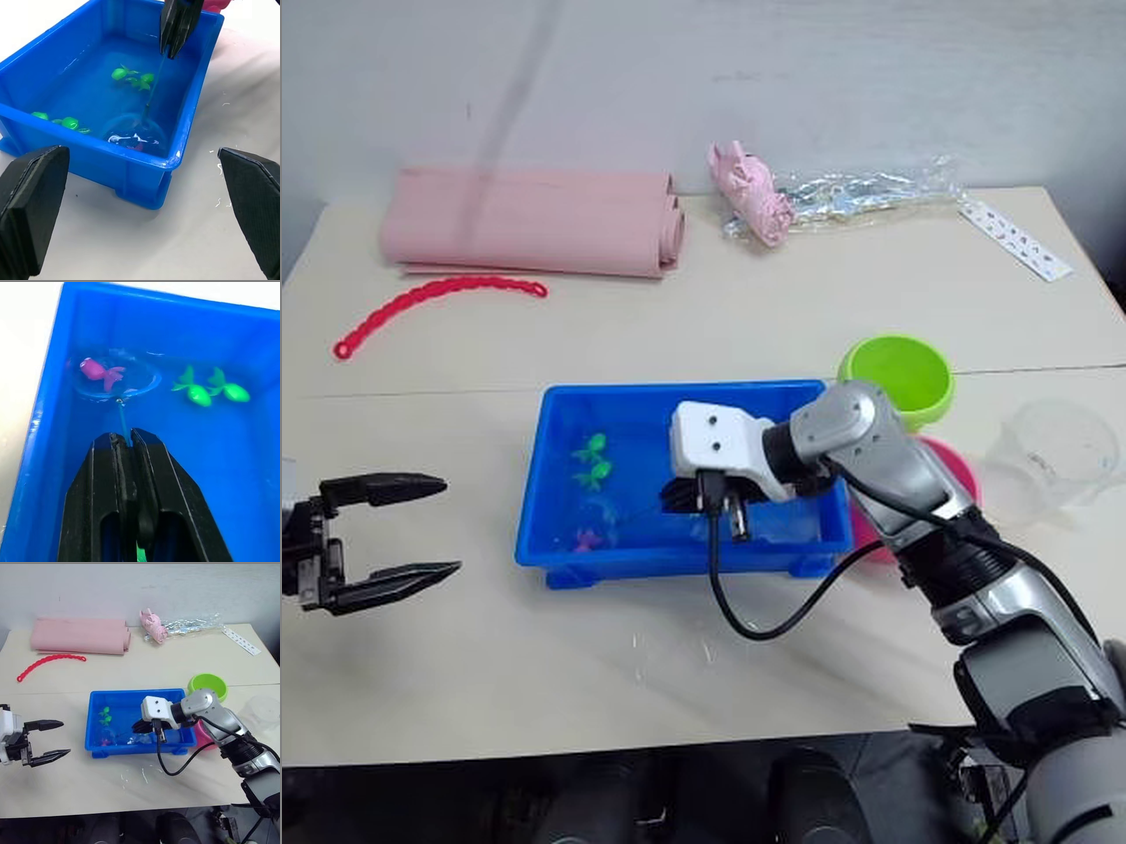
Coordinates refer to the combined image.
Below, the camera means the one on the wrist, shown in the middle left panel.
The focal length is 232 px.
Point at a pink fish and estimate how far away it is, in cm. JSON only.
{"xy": [97, 371], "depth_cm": 18.9}
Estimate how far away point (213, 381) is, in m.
0.22
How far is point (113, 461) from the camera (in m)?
0.07
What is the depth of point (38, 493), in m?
0.09
